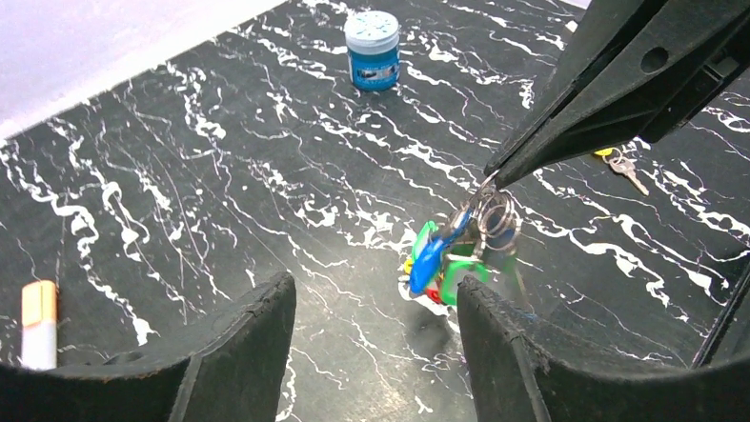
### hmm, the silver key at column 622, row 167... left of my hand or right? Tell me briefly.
The silver key at column 622, row 167? right.

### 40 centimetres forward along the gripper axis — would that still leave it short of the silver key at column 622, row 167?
no

